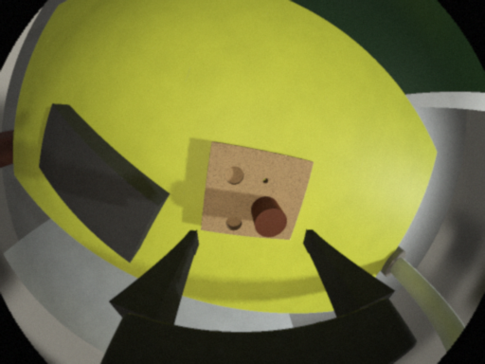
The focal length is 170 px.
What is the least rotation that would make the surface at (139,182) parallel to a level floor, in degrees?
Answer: Around 90°.
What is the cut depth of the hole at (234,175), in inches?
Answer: Around 0.2 in.
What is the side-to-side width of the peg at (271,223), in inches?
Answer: Around 1.3 in.
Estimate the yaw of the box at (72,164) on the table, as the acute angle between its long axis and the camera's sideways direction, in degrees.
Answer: Around 38°.
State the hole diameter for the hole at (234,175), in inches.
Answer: Around 0.8 in.
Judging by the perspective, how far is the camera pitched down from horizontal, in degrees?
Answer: Around 74°.
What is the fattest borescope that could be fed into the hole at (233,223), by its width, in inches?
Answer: Around 0.8 in.
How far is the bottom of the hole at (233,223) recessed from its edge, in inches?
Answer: Around 0.4 in.
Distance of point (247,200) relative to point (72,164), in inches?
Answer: Around 9.4 in.
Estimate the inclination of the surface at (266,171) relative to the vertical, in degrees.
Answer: Around 90°.
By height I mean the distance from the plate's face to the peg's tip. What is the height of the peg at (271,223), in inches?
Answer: Around 1.3 in.
